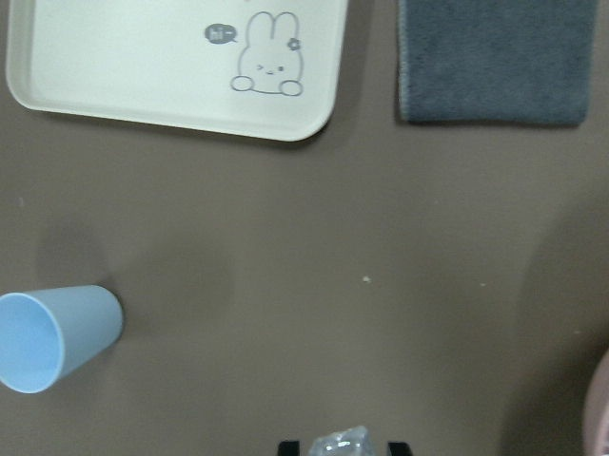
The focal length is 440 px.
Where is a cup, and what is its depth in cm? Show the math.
Position in the image: (86, 327)
Edges: (55, 289), (64, 376)
Size in pixels = √((64 − 55)² + (376 − 289)²) = 87 px
Actual size ≈ 6.7 cm
Depth = focal length × actual size / size in pixels = 440 × 6.7 / 87 = 33.9 cm
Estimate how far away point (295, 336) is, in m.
0.359
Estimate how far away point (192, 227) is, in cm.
37.6
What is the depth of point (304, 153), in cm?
34.7
